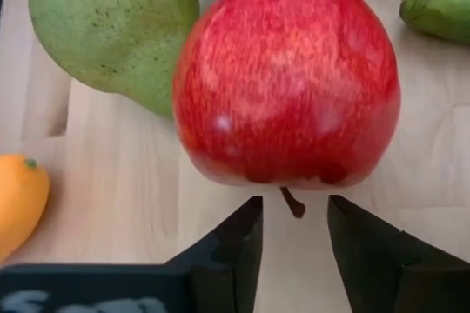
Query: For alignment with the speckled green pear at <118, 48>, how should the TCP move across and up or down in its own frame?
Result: 0.076 m to the left, then 0.058 m up
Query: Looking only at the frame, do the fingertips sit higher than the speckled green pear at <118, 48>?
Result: no
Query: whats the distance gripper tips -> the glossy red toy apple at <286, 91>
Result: 0.052 m
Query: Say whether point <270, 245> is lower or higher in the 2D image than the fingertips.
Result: lower
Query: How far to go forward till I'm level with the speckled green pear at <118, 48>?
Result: 0.035 m
